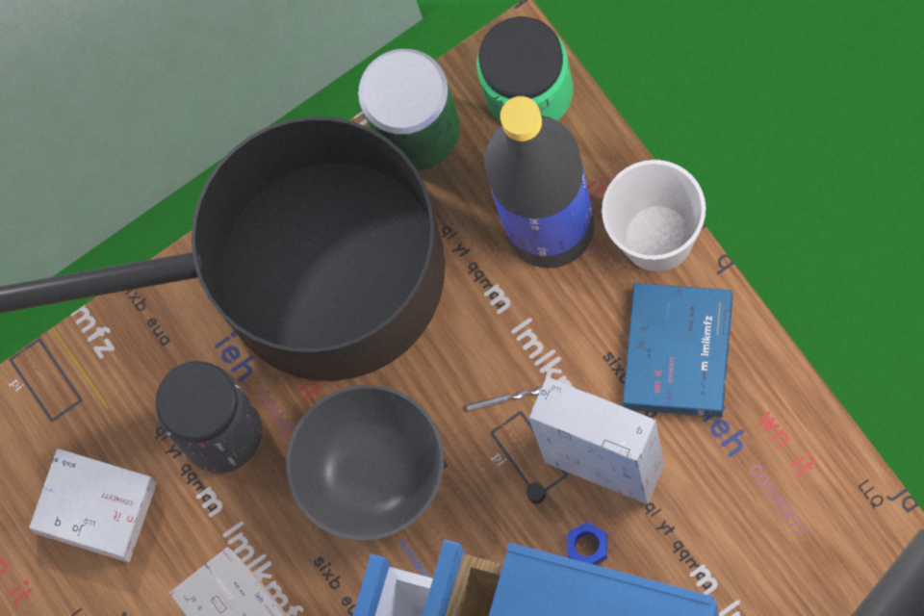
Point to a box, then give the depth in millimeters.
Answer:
(678, 349), 2691 millimeters

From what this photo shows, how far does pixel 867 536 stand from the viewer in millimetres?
2662

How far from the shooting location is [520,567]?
2.335 meters

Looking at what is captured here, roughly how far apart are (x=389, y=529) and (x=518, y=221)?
0.277 m

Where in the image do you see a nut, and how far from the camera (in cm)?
(581, 532), 267.0 cm

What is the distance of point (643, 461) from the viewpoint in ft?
8.378

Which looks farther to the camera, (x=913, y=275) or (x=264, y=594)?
(x=913, y=275)

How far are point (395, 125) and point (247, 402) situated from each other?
25.8cm

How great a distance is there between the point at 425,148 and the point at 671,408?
29.9cm

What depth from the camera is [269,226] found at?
277.6 cm

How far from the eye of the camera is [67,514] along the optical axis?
2707 mm

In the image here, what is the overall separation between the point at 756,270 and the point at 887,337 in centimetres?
16.3

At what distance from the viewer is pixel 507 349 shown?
2.732 metres

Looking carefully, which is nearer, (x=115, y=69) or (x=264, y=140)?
(x=264, y=140)

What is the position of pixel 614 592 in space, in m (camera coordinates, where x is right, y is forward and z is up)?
(0.109, 2.323, -0.203)

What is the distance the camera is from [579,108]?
2779mm

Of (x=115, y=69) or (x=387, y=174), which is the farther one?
(x=115, y=69)

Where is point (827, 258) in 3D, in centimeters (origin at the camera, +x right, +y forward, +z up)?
(40.5, 360.8, 5.5)

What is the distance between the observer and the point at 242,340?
8.945ft
